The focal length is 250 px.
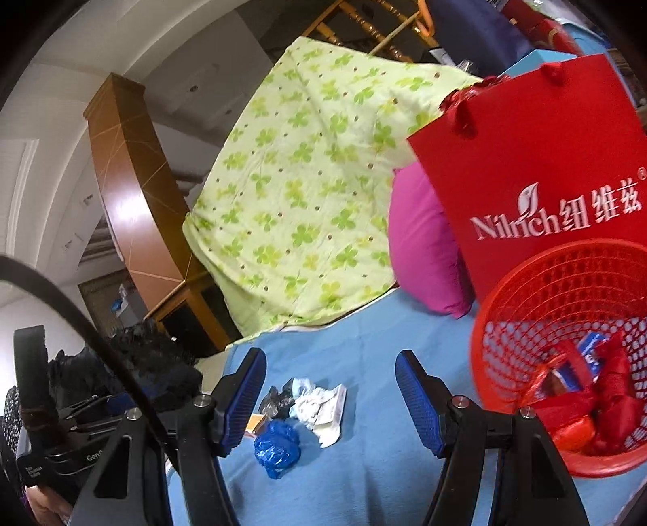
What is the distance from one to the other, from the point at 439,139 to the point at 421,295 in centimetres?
36.8

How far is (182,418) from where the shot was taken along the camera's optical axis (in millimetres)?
63

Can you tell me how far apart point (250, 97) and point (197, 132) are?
0.882 m

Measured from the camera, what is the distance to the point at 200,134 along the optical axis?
263.5cm

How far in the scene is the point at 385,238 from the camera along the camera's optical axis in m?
1.002

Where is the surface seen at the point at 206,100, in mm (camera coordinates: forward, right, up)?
(2130, -1482, 2264)

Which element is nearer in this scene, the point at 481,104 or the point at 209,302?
the point at 481,104

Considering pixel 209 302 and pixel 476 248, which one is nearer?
pixel 476 248

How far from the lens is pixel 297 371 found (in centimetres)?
64.5

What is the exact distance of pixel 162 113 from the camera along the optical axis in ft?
5.912

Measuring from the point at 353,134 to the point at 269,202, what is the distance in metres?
0.536

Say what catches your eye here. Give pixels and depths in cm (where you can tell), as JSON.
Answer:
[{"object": "crumpled blue plastic bag", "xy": [277, 445], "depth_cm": 30.3}, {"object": "red mesh basket", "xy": [565, 324]}]

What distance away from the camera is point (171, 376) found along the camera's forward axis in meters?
0.705

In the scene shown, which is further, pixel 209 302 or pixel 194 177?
pixel 194 177

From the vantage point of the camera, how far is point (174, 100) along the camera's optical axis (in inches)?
69.36

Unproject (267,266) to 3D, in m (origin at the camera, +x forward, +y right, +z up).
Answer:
(1.138, -0.286, 0.090)

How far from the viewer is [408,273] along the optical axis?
0.568 meters

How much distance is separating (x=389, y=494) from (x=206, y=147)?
13.218ft
